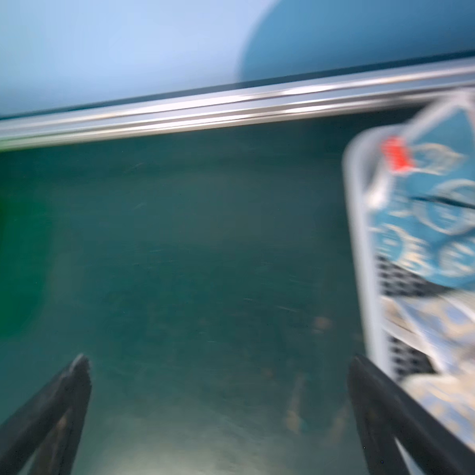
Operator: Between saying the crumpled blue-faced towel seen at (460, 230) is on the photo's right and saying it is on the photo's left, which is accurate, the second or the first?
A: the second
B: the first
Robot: B
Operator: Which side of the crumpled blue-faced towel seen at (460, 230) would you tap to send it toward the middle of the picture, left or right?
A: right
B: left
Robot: A
